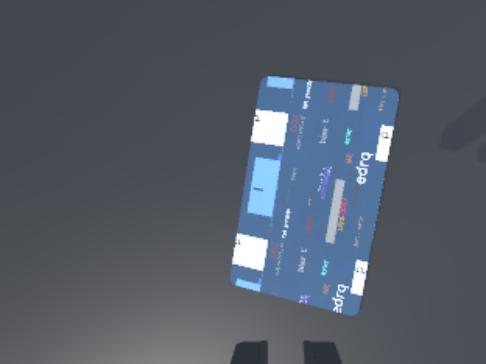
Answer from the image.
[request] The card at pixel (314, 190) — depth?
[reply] 6.4 inches.
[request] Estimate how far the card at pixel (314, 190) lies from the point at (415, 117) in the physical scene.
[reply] 1.8 inches.
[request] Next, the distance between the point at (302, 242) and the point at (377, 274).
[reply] 1.2 inches.
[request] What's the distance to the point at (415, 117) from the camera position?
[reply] 5.8 inches.
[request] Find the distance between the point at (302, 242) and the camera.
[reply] 6.4 inches.
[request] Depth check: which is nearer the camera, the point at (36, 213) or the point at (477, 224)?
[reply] The point at (477, 224).
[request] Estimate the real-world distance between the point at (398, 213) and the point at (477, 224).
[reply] 1.1 inches.
